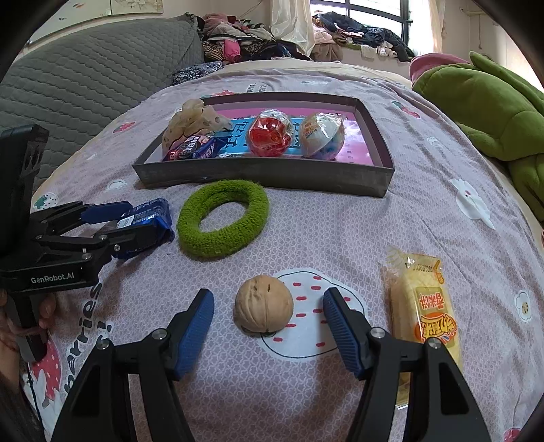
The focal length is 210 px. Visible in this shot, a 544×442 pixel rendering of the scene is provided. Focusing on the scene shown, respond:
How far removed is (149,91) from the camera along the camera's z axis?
0.725 metres

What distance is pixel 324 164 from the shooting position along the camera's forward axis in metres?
0.176

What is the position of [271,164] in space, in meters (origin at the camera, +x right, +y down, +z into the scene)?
(0.001, -0.068, 0.185)

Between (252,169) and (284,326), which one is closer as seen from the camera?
(284,326)

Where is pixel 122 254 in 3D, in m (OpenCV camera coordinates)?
(-0.128, 0.014, 0.147)

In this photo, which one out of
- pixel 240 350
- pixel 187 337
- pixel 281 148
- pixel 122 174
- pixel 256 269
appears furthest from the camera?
pixel 122 174

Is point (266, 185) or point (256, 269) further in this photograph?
point (266, 185)

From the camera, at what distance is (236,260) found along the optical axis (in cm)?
14.5

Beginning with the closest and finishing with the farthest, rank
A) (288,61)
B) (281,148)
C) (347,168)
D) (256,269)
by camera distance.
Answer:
(256,269) → (347,168) → (281,148) → (288,61)

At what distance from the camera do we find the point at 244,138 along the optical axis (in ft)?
0.859

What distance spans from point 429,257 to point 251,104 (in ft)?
1.202

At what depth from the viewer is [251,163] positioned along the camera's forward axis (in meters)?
0.187

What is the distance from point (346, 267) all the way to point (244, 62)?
5.412ft

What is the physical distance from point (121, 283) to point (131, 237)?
0.141ft

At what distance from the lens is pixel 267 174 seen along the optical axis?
194 mm

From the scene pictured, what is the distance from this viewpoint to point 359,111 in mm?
282

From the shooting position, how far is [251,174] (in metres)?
0.197

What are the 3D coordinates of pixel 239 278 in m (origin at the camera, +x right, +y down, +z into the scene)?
(-0.020, 0.027, 0.135)

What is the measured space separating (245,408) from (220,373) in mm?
24

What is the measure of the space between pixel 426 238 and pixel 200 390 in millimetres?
201

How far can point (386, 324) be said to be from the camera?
0.106 metres

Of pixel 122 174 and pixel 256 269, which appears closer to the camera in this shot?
pixel 256 269

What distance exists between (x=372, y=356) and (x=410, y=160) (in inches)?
10.21
